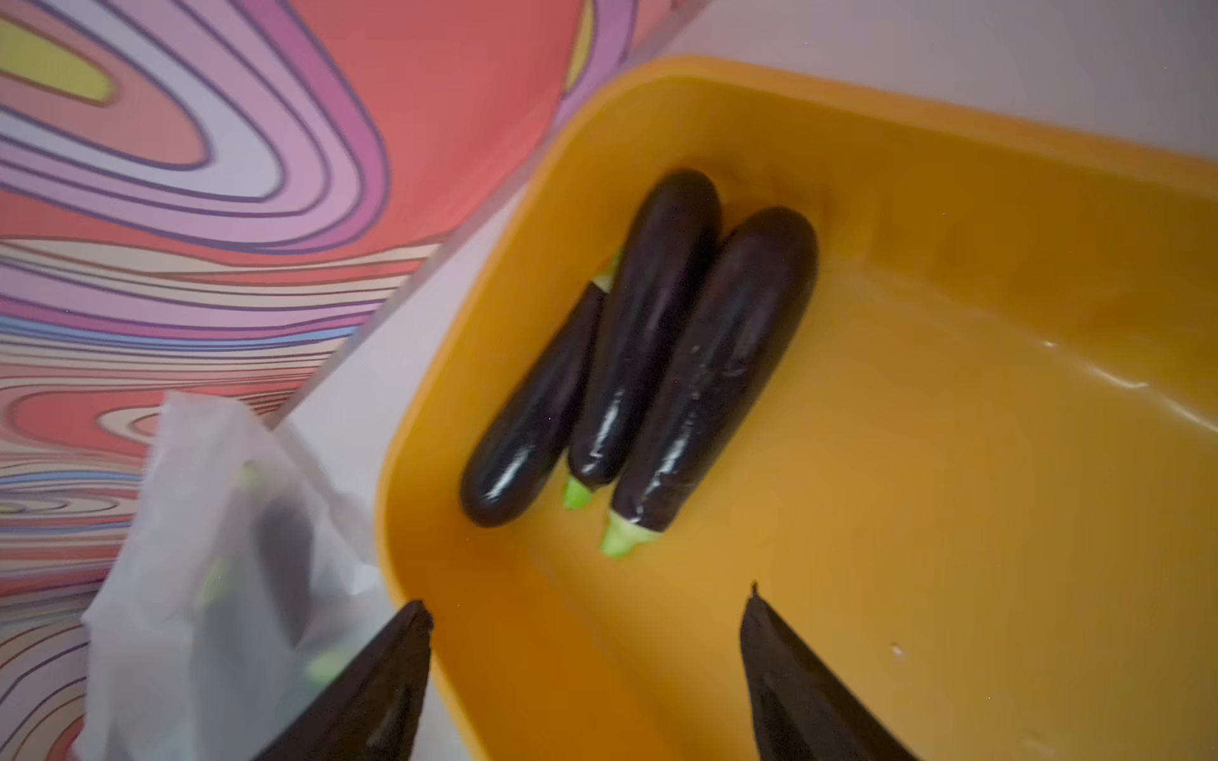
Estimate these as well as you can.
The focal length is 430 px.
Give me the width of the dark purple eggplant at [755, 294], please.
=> 4 centimeters
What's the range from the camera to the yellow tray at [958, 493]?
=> Approximately 15 centimeters.
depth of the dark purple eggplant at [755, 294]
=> 17 centimeters.
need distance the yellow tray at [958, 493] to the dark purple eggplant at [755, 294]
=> roughly 10 centimeters
